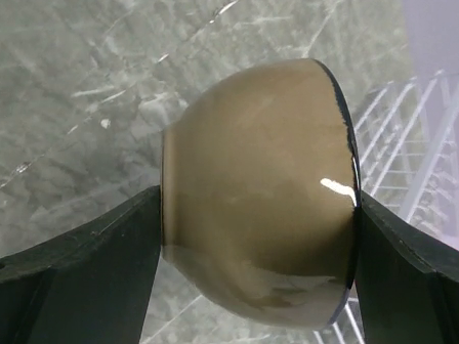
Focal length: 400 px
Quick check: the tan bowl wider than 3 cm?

yes

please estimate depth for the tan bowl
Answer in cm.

12.4 cm

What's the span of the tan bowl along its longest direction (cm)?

9.0 cm

